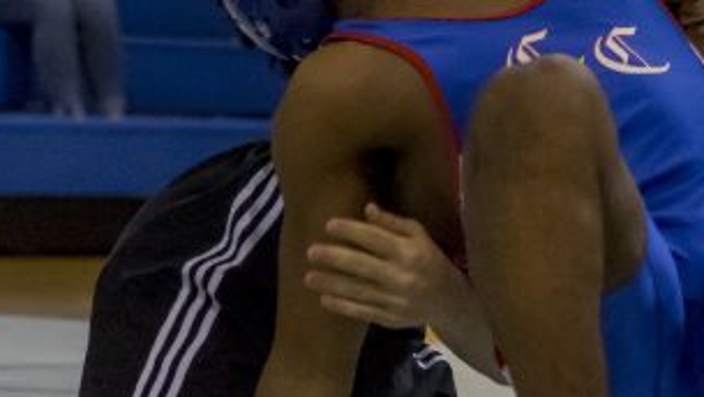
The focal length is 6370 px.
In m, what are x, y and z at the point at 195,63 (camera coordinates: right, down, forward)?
(-0.55, -0.48, 22.54)

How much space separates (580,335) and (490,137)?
171 mm

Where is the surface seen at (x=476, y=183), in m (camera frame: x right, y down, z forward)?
(0.09, -0.01, 4.82)

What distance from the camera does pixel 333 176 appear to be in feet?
17.1

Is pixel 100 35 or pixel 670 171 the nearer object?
pixel 670 171

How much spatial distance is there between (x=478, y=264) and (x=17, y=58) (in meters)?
16.3

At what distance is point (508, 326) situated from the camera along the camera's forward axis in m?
4.76

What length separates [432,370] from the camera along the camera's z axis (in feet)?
20.1

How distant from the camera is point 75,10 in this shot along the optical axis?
67.6 ft

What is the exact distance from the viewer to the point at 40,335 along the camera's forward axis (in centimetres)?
1335

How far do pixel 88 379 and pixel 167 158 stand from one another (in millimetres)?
15221

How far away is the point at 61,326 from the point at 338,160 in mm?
8805

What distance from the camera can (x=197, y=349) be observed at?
5.75 meters

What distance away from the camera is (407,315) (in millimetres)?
5074

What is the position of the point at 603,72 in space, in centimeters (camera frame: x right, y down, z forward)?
(21, -11, 537)

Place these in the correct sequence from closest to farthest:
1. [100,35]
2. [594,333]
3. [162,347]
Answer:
[594,333] < [162,347] < [100,35]

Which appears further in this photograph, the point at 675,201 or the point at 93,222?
the point at 93,222

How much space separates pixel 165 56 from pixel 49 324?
8.37m

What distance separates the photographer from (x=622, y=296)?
5.01m

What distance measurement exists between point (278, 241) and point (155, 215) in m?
0.31

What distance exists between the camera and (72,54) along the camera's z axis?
811 inches

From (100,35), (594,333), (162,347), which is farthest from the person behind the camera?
(100,35)
